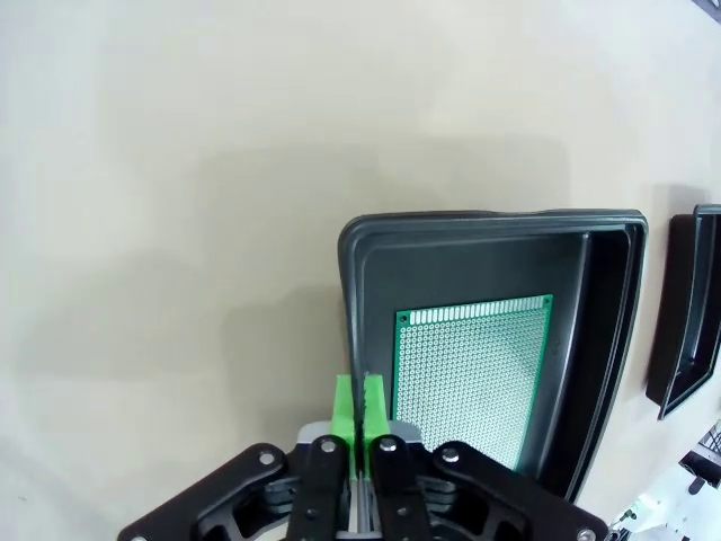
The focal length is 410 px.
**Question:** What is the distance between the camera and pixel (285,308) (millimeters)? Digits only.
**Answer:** 172

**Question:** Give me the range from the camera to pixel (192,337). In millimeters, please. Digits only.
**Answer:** 161

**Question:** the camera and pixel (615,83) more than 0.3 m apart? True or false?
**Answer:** False.

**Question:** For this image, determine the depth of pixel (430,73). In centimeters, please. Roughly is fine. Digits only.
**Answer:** 17

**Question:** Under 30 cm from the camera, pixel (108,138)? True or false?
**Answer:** True.

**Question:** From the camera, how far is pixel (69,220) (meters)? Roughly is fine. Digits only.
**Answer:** 0.13

